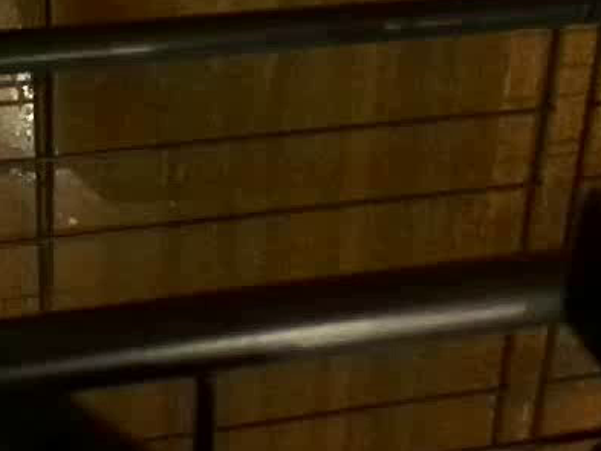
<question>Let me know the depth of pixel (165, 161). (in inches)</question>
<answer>About 21.3 inches from the camera.</answer>
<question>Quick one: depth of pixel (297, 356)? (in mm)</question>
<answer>That's 208 millimetres.</answer>
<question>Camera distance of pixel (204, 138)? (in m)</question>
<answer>About 0.543 metres.</answer>
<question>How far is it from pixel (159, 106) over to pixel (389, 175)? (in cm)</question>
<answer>Straight line: 13.1 centimetres.</answer>
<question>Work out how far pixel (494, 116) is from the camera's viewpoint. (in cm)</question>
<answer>Roughly 60.1 centimetres from the viewpoint.</answer>
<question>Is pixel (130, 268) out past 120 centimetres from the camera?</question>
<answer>no</answer>
